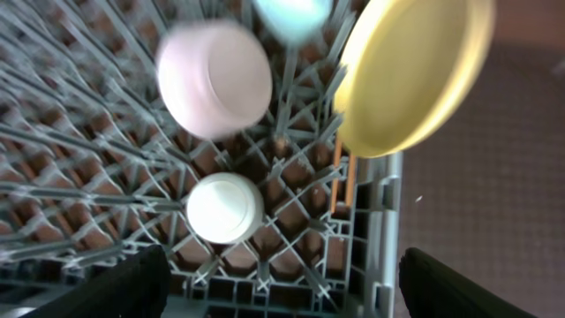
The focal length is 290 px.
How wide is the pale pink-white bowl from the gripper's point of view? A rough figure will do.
11 centimetres.
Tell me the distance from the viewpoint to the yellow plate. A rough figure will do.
26 centimetres.
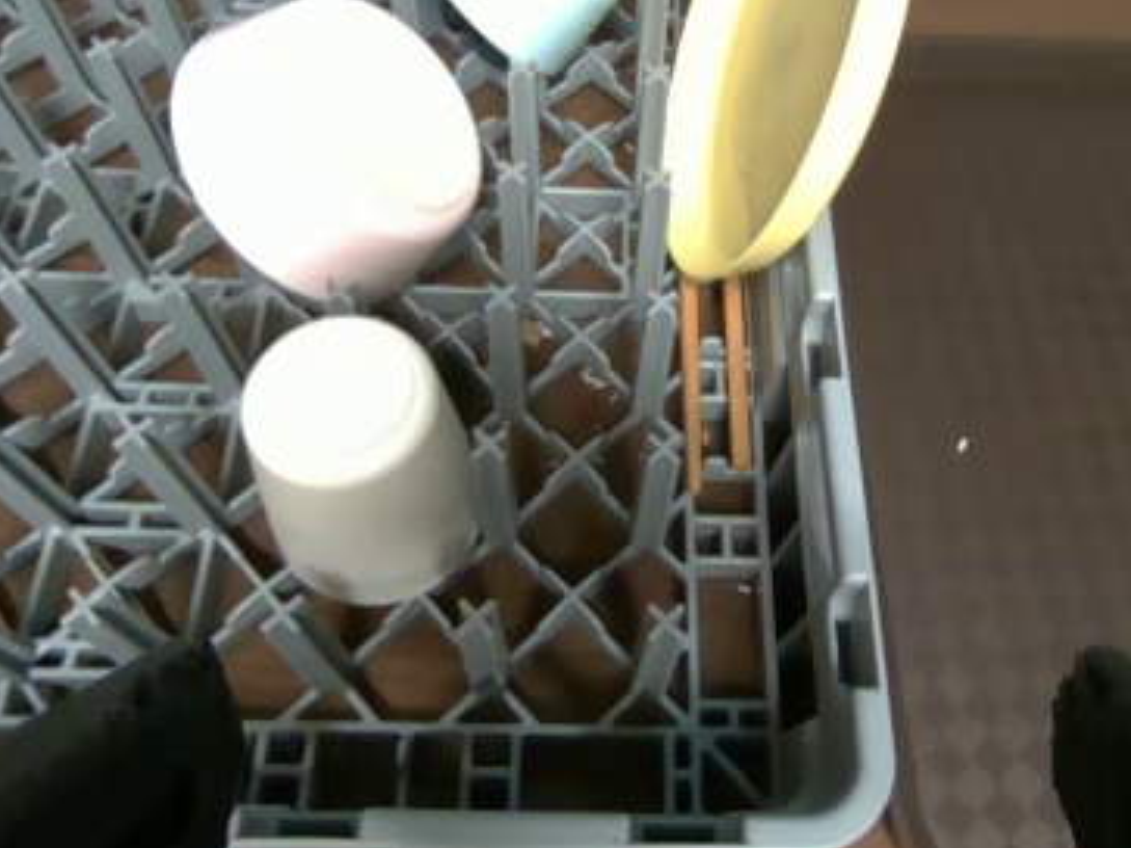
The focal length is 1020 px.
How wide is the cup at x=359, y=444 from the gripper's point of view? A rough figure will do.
6 centimetres.
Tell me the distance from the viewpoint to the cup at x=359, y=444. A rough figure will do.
29 centimetres.
